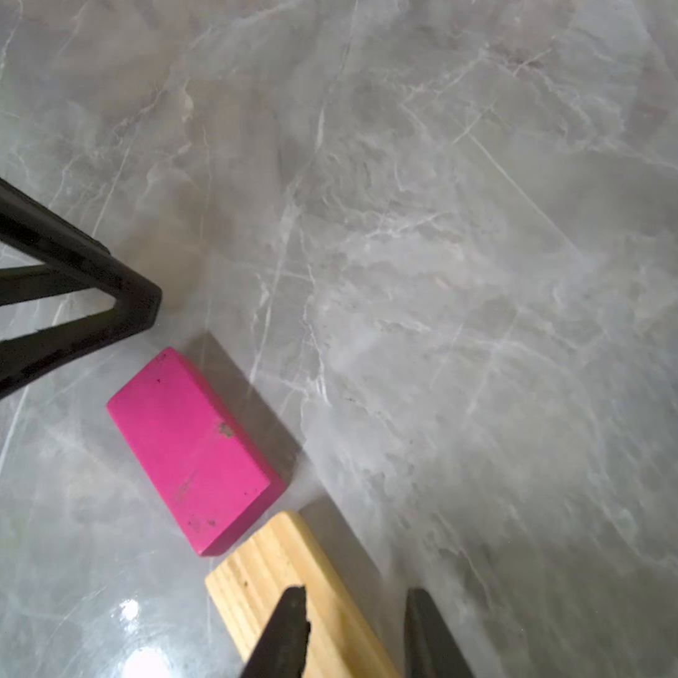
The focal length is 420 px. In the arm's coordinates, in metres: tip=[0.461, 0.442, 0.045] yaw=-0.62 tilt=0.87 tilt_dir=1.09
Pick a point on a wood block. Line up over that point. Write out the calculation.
Wood block: pixel (272, 568)
Where the gripper would land: (372, 602)
Error right in the image ≈ -0.026 m
Error up in the image ≈ 0.009 m
Image right, in the arm's axes = (cos(yaw), sin(yaw)) = (cos(-0.62), sin(-0.62)) = (0.814, -0.581)
Image up, in the arm's axes = (-sin(yaw), cos(yaw)) = (0.581, 0.814)
Move = error right * image right + error up * image up = -0.026 * (0.814, -0.581) + 0.009 * (0.581, 0.814) = (-0.016, 0.022) m
Goal = tip + move = (0.461, 0.442) + (-0.016, 0.022) = (0.445, 0.464) m
Length of the move = sqrt((-0.016)^2 + 0.022^2) = 0.027 m
Lined up to begin with (within 0.02 m)? 0.027 >= 0.02, so no
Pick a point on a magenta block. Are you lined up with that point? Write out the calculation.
Magenta block: pixel (194, 450)
Where the gripper would land: (372, 602)
Error right in the image ≈ -0.054 m
Error up in the image ≈ 0.039 m
Image right, in the arm's axes = (cos(yaw), sin(yaw)) = (cos(-0.62), sin(-0.62)) = (0.814, -0.581)
Image up, in the arm's axes = (-sin(yaw), cos(yaw)) = (0.581, 0.814)
Move = error right * image right + error up * image up = -0.054 * (0.814, -0.581) + 0.039 * (0.581, 0.814) = (-0.021, 0.063) m
Goal = tip + move = (0.461, 0.442) + (-0.021, 0.063) = (0.440, 0.505) m
Length of the move = sqrt((-0.021)^2 + 0.063^2) = 0.066 m
Lined up (within 0.02 m)? 0.066 >= 0.02, so no
